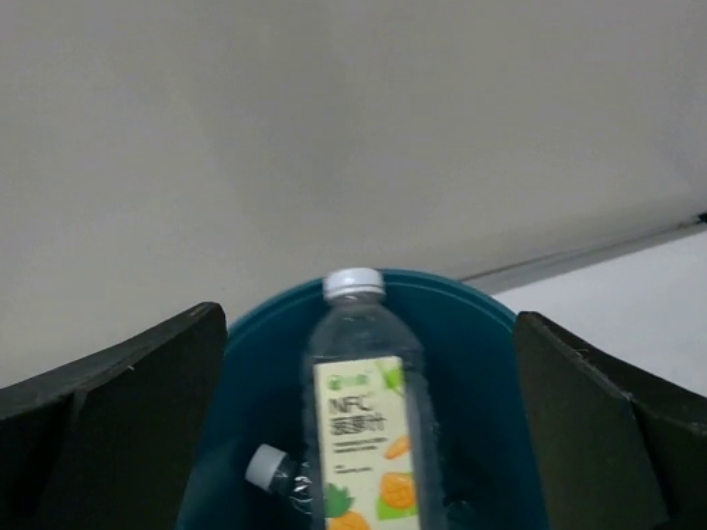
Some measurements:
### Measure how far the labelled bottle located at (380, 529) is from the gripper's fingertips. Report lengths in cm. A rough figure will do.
roughly 20 centimetres

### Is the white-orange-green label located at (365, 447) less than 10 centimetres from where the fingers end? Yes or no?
no

